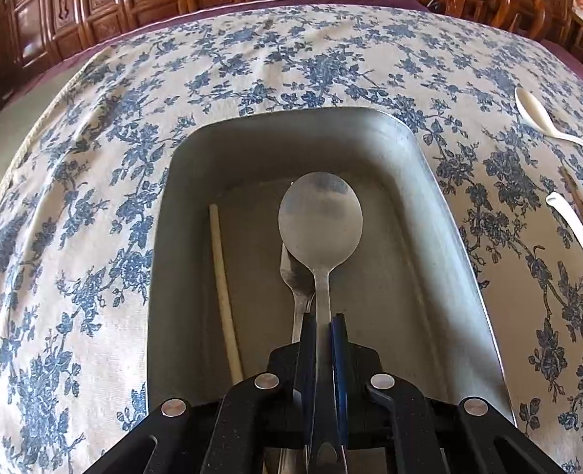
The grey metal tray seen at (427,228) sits 0.133 meters from the camera.
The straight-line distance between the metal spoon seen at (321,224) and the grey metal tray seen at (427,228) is 0.052 meters.
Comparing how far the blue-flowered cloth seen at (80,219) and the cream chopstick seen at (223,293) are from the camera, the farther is the blue-flowered cloth.
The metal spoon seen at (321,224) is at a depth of 0.148 meters.
